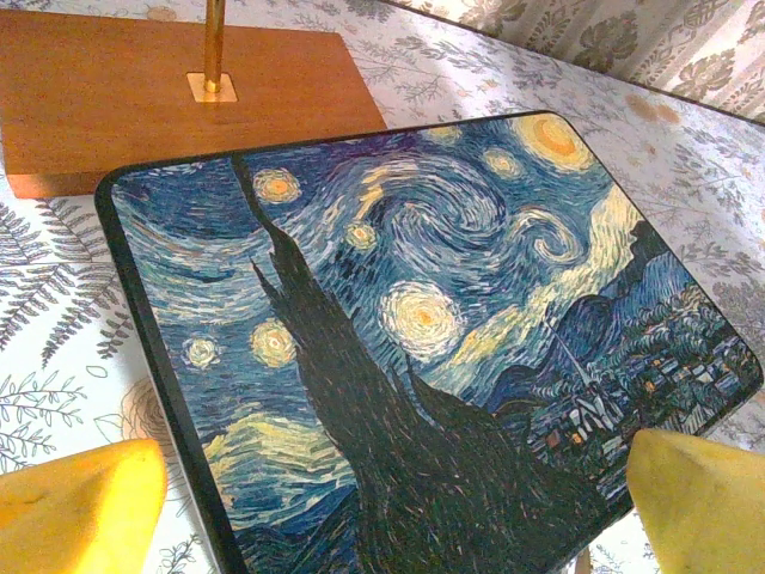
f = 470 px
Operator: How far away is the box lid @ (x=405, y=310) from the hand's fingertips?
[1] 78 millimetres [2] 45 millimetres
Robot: 1
